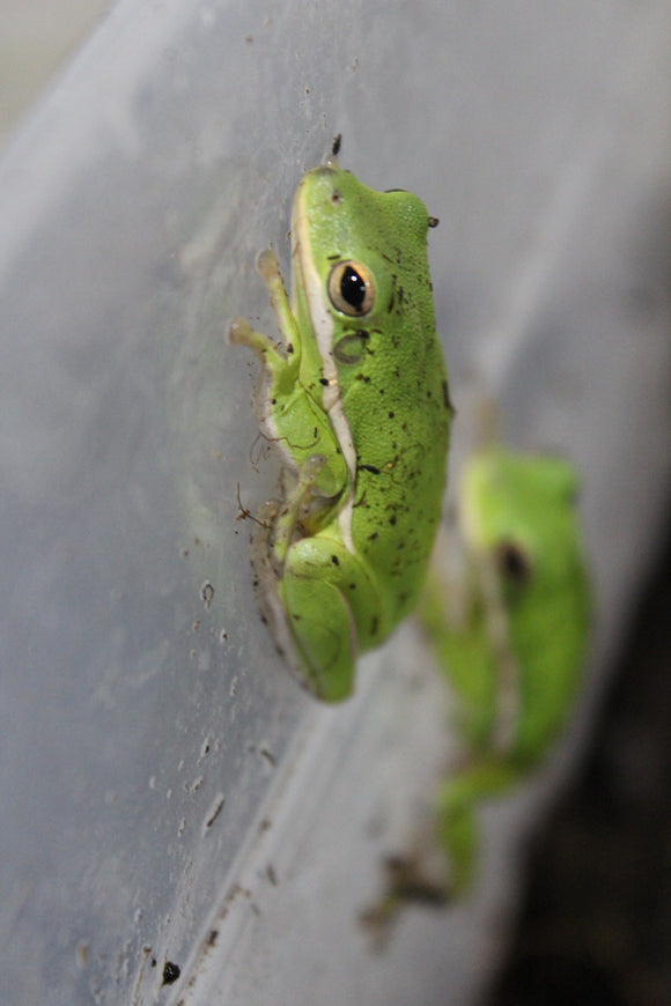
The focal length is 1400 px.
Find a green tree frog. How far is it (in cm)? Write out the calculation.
Pixel: (349, 424)
Endpoints: (336, 152), (336, 697)
Size in the image = 697 - 152 = 545 px
True size ~ 4.4 cm
Depth = focal length * true size / size in the image = 1400 * 4.4 / 545 = 11.3 cm
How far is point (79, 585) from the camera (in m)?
0.098
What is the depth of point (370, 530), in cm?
11.6
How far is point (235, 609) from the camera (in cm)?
11.0
